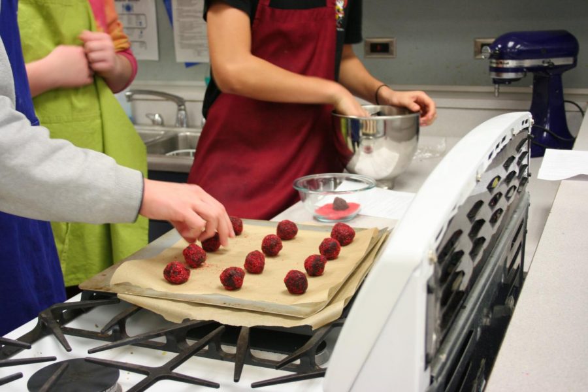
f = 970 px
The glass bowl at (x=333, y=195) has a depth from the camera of 2.11 meters.
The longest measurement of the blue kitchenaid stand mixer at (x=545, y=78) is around 0.33 meters.
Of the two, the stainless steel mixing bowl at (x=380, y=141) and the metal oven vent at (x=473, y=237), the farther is the stainless steel mixing bowl.
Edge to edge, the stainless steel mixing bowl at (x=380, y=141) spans 0.20 meters.
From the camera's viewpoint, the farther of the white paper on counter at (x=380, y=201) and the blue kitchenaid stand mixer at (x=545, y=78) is the blue kitchenaid stand mixer.
